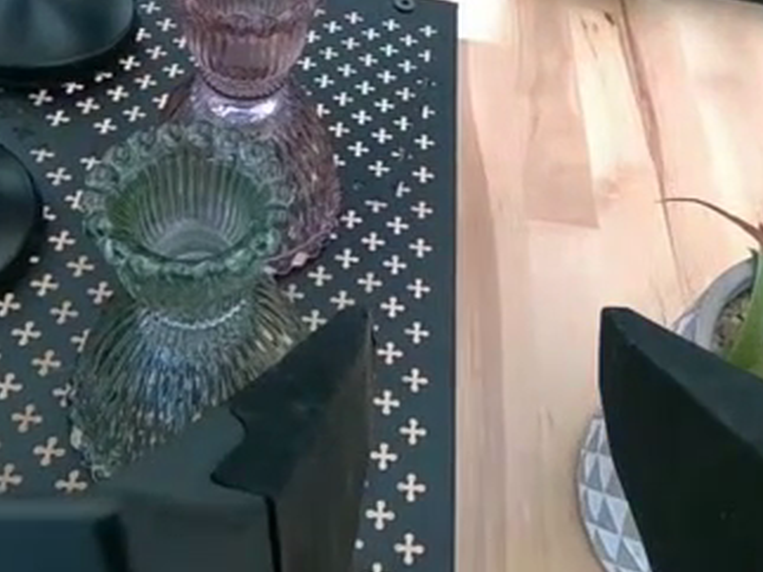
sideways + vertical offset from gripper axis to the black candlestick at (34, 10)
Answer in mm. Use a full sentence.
To center the black candlestick at (34, 10) on the tool axis, the gripper moves 148 mm left and 32 mm up.
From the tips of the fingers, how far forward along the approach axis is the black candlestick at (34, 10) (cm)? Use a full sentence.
The approach depth from the fingertips to the black candlestick at (34, 10) is about 18 cm.
